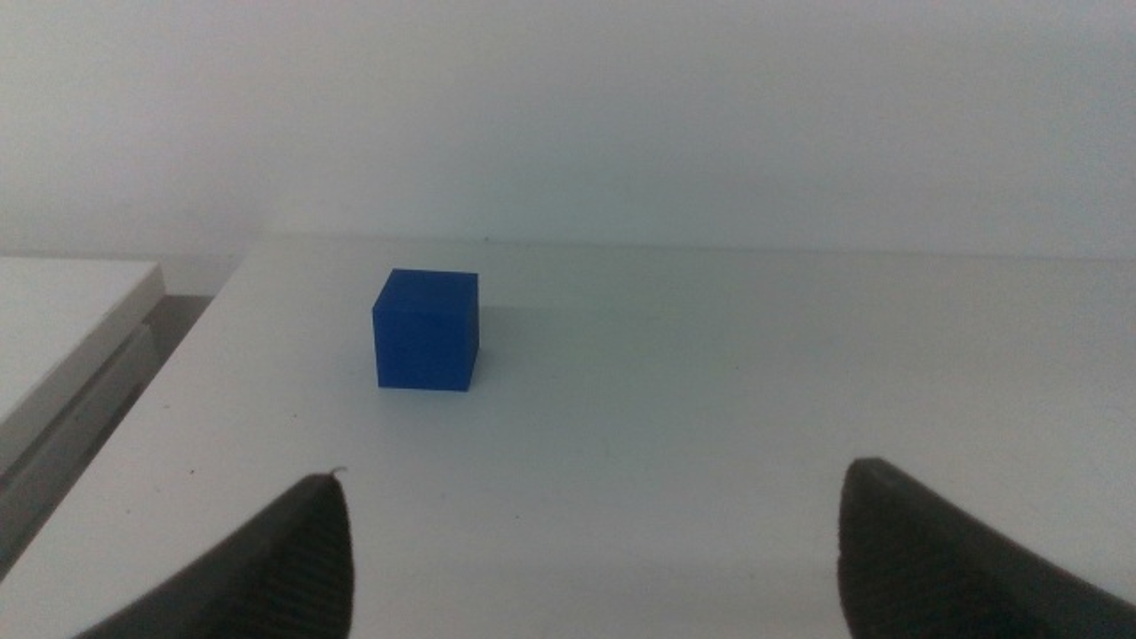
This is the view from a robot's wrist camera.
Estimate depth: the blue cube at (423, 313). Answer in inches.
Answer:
16.9
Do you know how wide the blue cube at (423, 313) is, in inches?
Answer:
2.2
